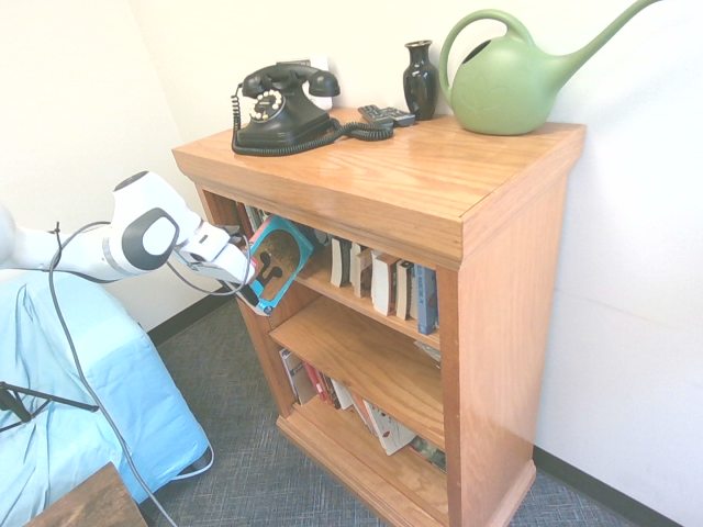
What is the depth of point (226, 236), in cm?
78.2
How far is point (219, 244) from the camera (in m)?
0.772
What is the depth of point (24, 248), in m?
0.631
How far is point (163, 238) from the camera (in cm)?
70.7
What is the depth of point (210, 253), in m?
0.762
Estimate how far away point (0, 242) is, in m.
0.520
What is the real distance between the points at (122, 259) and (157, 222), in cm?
7.9
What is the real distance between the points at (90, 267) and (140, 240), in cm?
12.1
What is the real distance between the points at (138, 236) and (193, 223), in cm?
12.1
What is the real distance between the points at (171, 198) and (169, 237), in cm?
7.7
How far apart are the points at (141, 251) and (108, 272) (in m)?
0.090
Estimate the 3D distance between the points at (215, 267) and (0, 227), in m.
0.353
